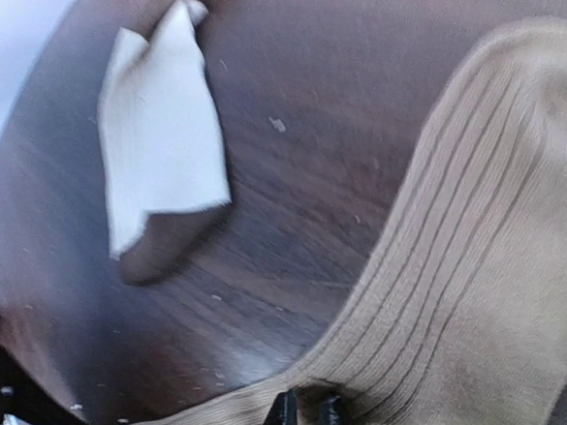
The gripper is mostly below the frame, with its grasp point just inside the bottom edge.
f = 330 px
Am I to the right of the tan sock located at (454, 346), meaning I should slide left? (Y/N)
N.
